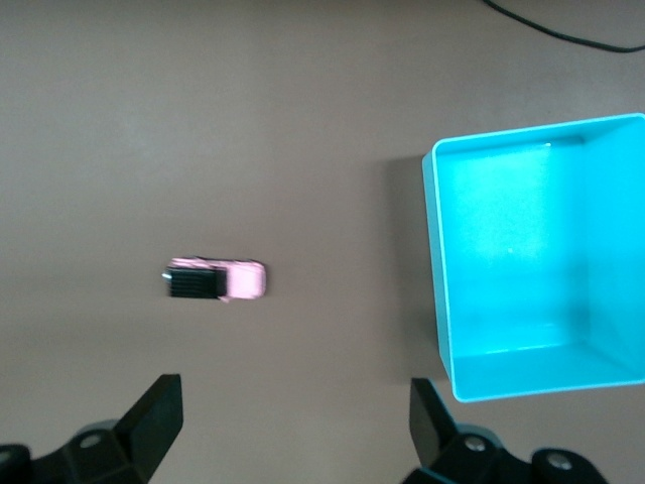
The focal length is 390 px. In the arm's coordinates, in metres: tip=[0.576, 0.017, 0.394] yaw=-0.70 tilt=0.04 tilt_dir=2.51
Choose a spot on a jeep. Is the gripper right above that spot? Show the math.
Jeep: at (218, 280)
Going straight down, the gripper lands at: (326, 252)
Offset right in the picture ≈ -0.154 m
Offset up in the picture ≈ -0.037 m
Picture right, in the arm's axes = (cos(yaw), sin(yaw)) = (cos(-0.70), sin(-0.70)) = (0.765, -0.644)
Picture up, in the arm's axes = (-sin(yaw), cos(yaw)) = (0.644, 0.765)
Move = offset right × picture right + offset up × picture up = -0.154 × (0.765, -0.644) + (-0.037) × (0.644, 0.765) = (-0.142, 0.071) m
Target = tip + move = (0.576, 0.017) + (-0.142, 0.071) = (0.434, 0.088) m
Distance to move = √((-0.142)² + 0.071²) = 0.159 m
Lined up (within 0.02 m)? 0.159 ≥ 0.02, so no
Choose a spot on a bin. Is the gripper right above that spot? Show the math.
Bin: at (436, 261)
Going straight down, the gripper lands at: (326, 252)
Offset right in the picture ≈ 0.145 m
Offset up in the picture ≈ -0.008 m
Picture right, in the arm's axes = (cos(yaw), sin(yaw)) = (cos(-0.70), sin(-0.70)) = (0.765, -0.644)
Picture up, in the arm's axes = (-sin(yaw), cos(yaw)) = (0.644, 0.765)
Move = offset right × picture right + offset up × picture up = 0.145 × (0.765, -0.644) + (-0.008) × (0.644, 0.765) = (0.106, -0.099) m
Target = tip + move = (0.576, 0.017) + (0.106, -0.099) = (0.682, -0.082) m
Distance to move = √(0.106² + (-0.099)²) = 0.145 m
Lined up (within 0.02 m)? 0.145 ≥ 0.02, so no
